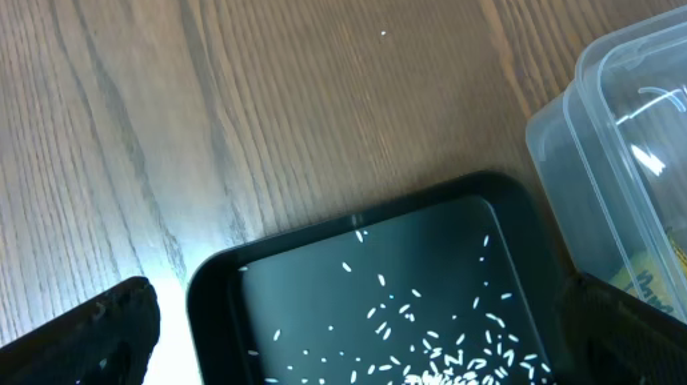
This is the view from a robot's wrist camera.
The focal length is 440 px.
fingertips to the black tray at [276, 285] (cm): 18
